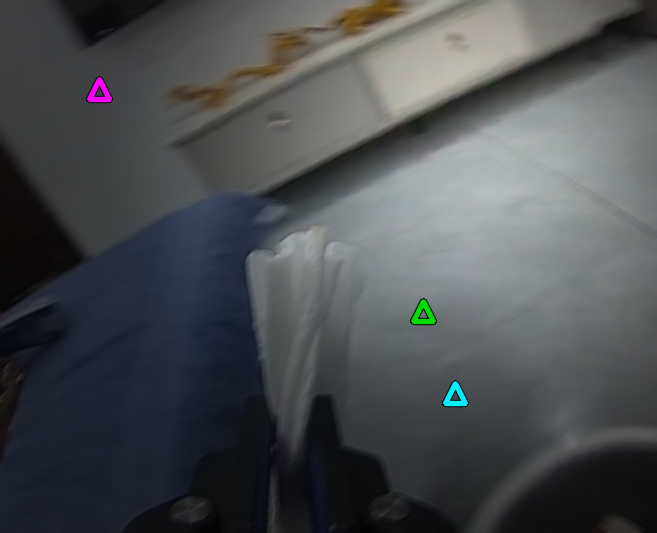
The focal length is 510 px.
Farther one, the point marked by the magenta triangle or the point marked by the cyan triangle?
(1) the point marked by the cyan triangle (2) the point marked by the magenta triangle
2
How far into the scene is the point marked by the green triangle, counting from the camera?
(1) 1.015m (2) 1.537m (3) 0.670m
1
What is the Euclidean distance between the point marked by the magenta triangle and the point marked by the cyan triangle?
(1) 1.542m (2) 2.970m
1
